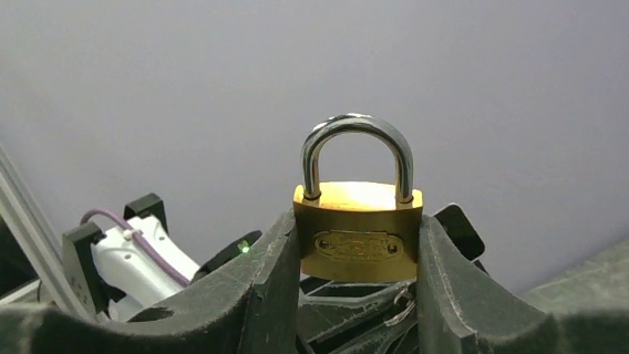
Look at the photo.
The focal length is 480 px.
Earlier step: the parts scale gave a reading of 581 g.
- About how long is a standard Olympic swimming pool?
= An Olympic swimming pool is 50 metres long.
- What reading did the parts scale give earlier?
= 581 g.
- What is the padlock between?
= The two gripper fingers.
- Grasp planning: width of the brass padlock at (358, 227) (inches)? Digits only.
= 1.5
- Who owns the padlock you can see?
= I can't tell from the photo.
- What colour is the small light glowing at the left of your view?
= Green.
